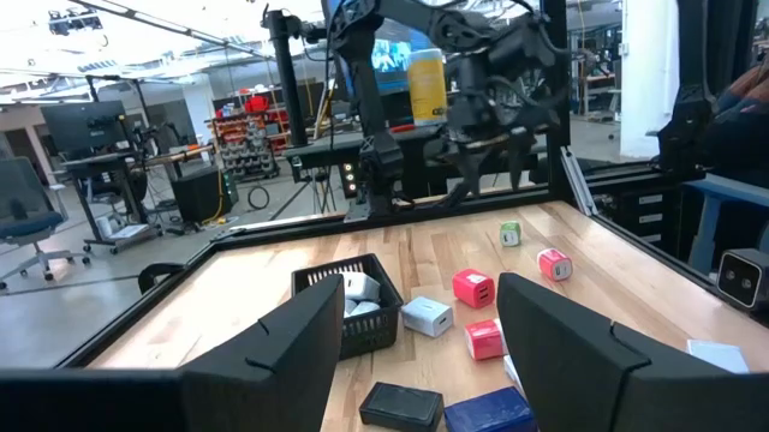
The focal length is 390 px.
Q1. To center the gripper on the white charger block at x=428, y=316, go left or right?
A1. right

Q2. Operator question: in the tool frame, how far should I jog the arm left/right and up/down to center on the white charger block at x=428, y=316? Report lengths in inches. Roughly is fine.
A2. 1 right; 7 down

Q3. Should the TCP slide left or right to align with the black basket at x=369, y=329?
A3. left

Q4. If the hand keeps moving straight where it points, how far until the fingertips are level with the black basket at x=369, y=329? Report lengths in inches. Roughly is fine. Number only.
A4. 9

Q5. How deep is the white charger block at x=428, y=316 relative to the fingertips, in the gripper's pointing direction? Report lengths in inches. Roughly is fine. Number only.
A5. 10

